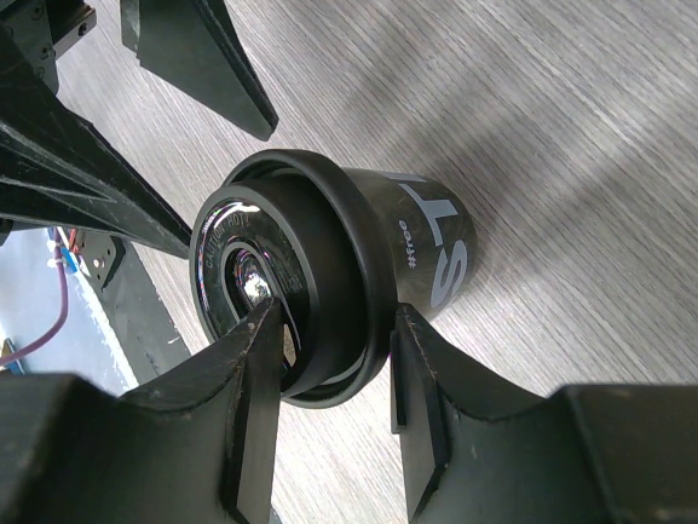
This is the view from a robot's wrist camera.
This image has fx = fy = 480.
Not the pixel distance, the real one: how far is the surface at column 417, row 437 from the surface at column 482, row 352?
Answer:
5.4 in.
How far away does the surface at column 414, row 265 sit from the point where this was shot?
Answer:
6.1 in.
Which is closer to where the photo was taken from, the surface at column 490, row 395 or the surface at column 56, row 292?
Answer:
The surface at column 490, row 395.
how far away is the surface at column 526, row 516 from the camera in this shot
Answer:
1.9 in.
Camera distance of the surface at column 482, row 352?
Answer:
8.8 in.
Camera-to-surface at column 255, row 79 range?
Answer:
8.0 in.
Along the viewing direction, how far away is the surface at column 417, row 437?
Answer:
3.7 in.
